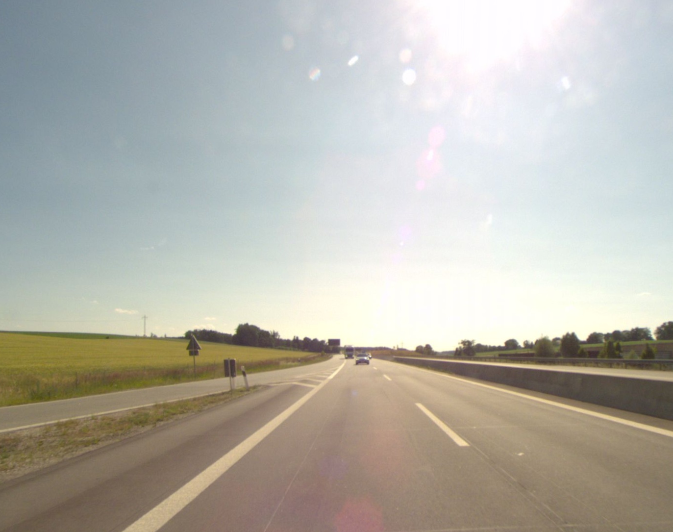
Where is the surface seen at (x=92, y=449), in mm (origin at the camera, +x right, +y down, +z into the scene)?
(-4475, 3358, 8001)

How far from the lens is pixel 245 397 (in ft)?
56.7

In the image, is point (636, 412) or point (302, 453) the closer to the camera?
point (302, 453)

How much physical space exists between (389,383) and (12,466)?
57.8 feet

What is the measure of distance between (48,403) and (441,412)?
15.4m

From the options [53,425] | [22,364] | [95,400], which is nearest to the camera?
[53,425]

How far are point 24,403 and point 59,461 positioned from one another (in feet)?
42.2

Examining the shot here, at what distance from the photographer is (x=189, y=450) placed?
7730mm

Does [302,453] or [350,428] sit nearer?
[302,453]

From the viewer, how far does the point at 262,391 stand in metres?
20.1

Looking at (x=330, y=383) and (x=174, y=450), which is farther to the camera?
(x=330, y=383)

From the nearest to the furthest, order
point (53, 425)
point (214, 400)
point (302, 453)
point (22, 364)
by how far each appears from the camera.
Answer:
point (302, 453) → point (53, 425) → point (214, 400) → point (22, 364)

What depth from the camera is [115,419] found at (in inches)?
474

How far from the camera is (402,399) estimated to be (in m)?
14.6

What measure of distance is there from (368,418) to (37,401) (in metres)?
16.1

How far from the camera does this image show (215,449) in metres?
7.75

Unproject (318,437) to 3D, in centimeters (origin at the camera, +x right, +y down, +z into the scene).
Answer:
(-35, 340, 849)

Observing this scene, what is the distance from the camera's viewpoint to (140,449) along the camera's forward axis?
26.1ft

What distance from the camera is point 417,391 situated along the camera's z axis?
1754cm

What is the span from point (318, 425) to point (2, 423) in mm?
8866

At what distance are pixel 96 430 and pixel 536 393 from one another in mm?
13524

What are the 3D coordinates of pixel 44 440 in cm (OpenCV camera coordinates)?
(-611, 366, 924)

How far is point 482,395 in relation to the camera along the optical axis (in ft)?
49.7
